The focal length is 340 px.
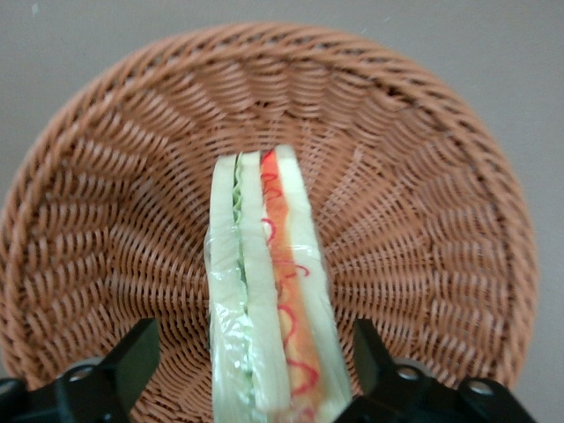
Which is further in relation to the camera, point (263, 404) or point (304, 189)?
point (304, 189)

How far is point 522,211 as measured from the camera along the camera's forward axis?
7.10 inches

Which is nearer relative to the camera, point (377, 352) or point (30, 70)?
point (377, 352)

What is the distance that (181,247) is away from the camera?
222mm

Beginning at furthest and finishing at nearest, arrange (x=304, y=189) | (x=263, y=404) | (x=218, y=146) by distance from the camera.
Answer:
(x=218, y=146)
(x=304, y=189)
(x=263, y=404)

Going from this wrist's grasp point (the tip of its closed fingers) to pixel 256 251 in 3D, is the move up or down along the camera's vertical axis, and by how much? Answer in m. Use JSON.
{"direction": "up", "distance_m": 0.037}

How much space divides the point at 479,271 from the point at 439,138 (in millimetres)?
84

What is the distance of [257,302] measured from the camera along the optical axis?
0.137m

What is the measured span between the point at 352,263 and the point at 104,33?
0.715 feet

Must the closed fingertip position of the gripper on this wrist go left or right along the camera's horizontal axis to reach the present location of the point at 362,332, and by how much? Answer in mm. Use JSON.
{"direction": "right", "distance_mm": 43}

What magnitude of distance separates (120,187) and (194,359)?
0.123 meters

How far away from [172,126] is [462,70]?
19.0cm

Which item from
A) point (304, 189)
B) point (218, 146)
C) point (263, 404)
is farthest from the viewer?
point (218, 146)

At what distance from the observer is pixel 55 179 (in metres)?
0.177

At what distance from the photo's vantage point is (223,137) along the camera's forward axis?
0.212 meters

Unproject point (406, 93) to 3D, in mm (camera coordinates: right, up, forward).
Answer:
(62, 62, 173)

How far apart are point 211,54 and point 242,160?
0.057 meters

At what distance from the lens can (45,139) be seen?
0.166 metres

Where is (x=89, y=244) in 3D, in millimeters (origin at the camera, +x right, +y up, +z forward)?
(-120, -18, 209)

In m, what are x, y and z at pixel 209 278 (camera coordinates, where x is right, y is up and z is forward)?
(-0.034, -0.028, 0.154)

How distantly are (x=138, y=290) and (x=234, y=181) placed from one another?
0.102 metres

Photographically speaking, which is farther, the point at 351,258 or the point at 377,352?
the point at 351,258

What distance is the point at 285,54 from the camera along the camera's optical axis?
0.563 ft

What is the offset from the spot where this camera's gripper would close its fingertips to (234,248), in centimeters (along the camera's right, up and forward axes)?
(-1.0, 3.8, -0.8)

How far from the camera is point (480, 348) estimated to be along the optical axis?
0.203 m

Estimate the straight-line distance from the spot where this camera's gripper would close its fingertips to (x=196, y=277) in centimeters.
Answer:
7.6

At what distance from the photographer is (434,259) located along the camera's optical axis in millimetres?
225
